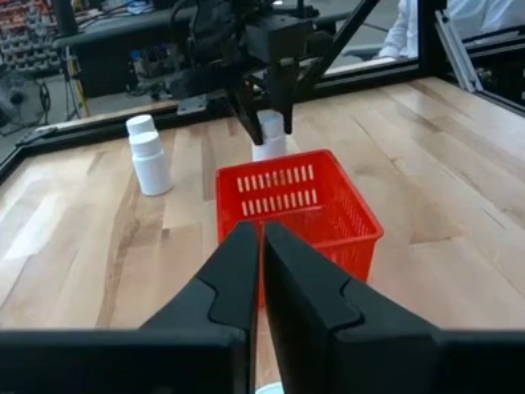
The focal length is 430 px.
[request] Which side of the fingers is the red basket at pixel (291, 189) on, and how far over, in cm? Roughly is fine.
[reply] My estimate is 6 cm right.
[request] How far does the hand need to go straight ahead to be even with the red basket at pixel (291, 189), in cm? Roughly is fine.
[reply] Estimated 29 cm.
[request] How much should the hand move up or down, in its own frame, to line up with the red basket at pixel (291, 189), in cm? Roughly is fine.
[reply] You'd move 11 cm down.
